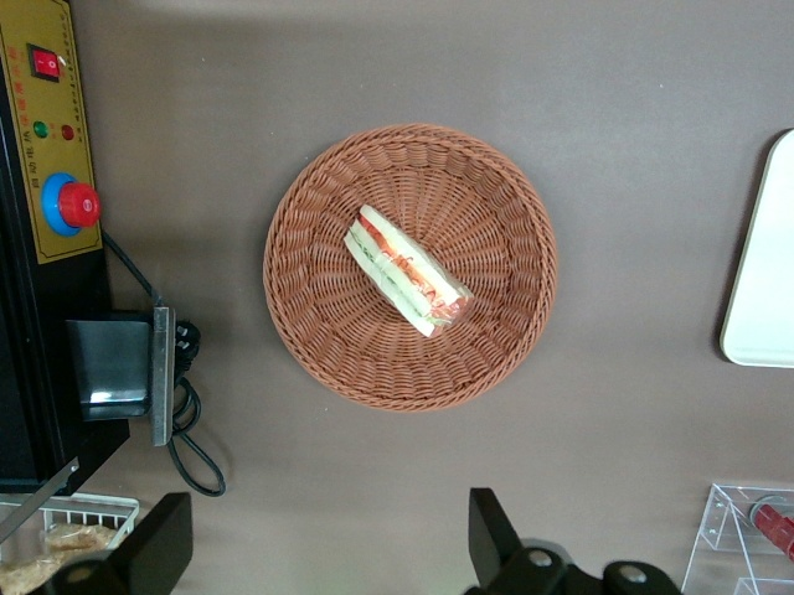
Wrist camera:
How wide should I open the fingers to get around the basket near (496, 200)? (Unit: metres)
That'd be about 0.29 metres.

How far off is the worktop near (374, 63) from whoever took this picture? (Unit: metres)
Its depth is about 0.48 metres.

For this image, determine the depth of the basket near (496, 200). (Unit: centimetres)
About 49 centimetres from the camera.

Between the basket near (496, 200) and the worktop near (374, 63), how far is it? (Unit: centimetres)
About 18 centimetres, straight-line.

